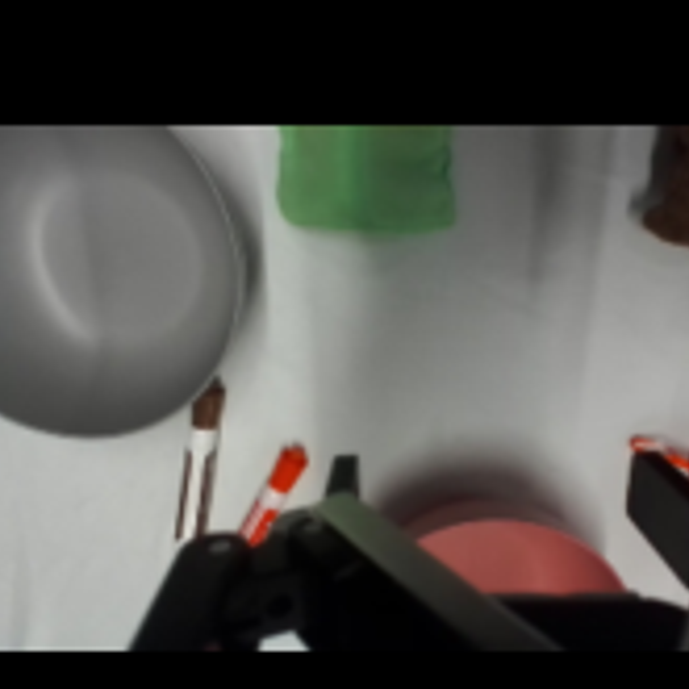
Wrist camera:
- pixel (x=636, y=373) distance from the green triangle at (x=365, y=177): 204 millimetres
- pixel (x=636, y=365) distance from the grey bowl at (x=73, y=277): 347 millimetres
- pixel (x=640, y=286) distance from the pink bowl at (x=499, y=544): 191 millimetres
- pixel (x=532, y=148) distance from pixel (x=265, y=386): 211 millimetres
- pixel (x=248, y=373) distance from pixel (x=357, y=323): 76 millimetres
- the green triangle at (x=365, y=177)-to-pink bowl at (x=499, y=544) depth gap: 74 millimetres
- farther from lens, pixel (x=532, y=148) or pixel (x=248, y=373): pixel (x=248, y=373)
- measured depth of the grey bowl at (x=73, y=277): 324 millimetres
